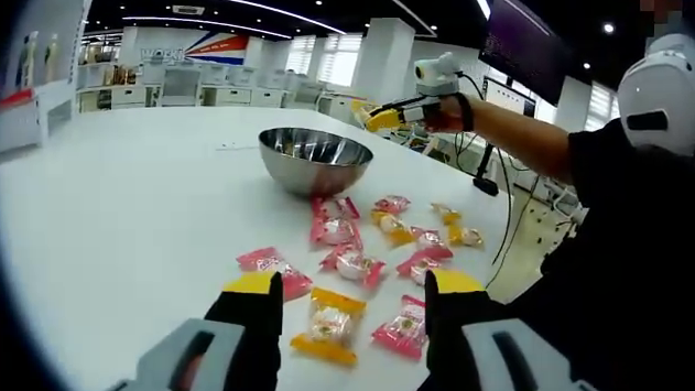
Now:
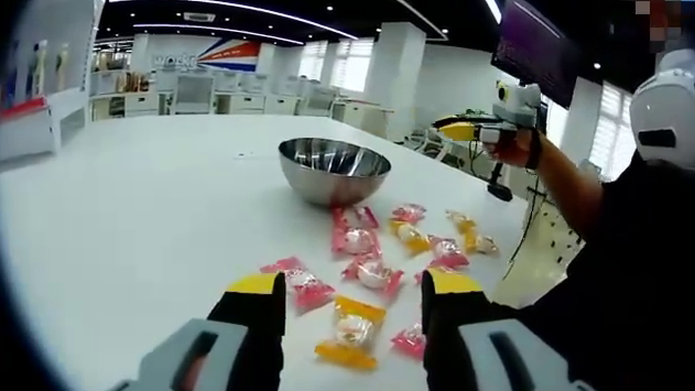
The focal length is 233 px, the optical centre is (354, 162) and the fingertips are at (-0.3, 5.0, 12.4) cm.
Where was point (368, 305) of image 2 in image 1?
[347, 297]
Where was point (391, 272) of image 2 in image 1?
[371, 263]
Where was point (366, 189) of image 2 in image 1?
[347, 179]
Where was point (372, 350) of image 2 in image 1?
[352, 345]
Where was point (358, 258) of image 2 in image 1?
[337, 248]
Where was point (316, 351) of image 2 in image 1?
[292, 345]
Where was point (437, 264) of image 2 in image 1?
[420, 256]
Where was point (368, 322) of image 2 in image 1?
[345, 314]
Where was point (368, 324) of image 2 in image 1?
[345, 317]
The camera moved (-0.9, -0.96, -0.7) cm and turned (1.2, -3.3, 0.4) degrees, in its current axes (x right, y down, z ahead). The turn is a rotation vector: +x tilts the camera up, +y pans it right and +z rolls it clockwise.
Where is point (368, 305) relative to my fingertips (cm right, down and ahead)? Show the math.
Same point in image 1: (347, 297)
Lens distortion: too large to triangulate
Depth ~ 20.1 cm
Right of the camera ~ 1.4 cm
Down from the camera ~ 14.3 cm
From the fingertips = (right, down, depth) - fingertips = (1.4, 14.3, 20.1) - (-0.3, 5.0, 12.4) = (1.7, 9.3, 7.7) cm
Would closing now pinch that exact spot? no
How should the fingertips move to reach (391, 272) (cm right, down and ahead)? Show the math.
Same point in image 1: (371, 263)
Lens distortion: small
Without the rotation = (371, 263) rotated by (-1.2, 3.3, -0.4) degrees = (386, 269)
Disparity in x = 386 - 391 = -5 px, too small to triangulate
Depth ~ 24.6 cm
Right of the camera ~ 4.3 cm
Down from the camera ~ 12.8 cm
From the fingertips = (right, down, depth) - fingertips = (4.3, 12.8, 24.6) - (-0.3, 5.0, 12.4) = (4.6, 7.8, 12.2) cm
Would closing now pinch that exact spot? no
